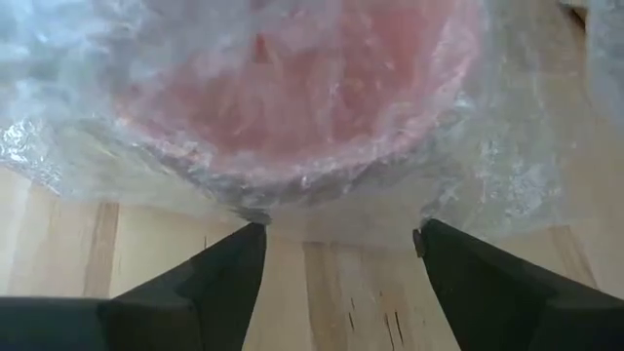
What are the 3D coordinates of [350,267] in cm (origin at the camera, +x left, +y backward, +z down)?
(-1.7, -14.4, 4.1)

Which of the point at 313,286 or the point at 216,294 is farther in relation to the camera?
the point at 313,286

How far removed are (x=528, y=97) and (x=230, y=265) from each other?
0.19m

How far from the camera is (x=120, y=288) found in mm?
137

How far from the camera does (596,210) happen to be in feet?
0.52

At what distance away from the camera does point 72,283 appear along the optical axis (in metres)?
0.14

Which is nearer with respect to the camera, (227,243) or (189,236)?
(227,243)

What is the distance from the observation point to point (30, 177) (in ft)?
0.51

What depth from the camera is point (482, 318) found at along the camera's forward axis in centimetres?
7.4

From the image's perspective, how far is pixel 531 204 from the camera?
15.8cm

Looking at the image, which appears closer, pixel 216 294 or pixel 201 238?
pixel 216 294

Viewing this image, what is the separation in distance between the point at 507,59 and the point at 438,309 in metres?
0.15

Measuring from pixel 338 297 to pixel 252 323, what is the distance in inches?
1.52

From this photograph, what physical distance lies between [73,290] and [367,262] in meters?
0.13

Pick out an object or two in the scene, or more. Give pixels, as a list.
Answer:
- wrap (292, 116)

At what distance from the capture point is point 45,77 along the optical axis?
161 millimetres

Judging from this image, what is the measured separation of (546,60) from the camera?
192mm

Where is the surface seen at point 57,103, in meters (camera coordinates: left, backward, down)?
(0.129, -0.158, -0.037)
